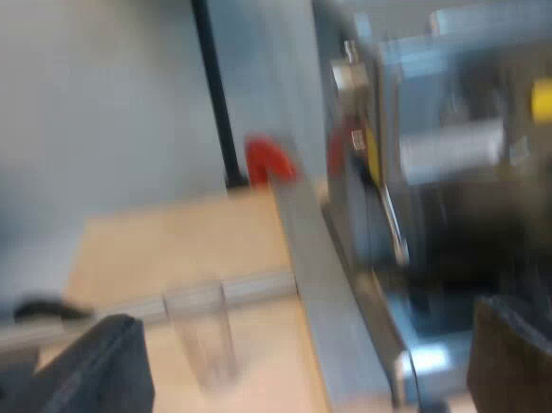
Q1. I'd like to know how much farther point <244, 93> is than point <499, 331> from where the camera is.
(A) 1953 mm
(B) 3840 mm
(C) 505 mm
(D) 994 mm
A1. D

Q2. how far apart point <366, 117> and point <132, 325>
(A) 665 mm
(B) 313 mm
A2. B

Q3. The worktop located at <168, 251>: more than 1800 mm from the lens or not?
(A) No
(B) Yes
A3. A

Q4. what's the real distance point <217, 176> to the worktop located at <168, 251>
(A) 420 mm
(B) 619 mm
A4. A

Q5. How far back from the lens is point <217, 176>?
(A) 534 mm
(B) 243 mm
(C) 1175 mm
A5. C

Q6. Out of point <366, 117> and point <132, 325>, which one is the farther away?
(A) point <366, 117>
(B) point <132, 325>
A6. A

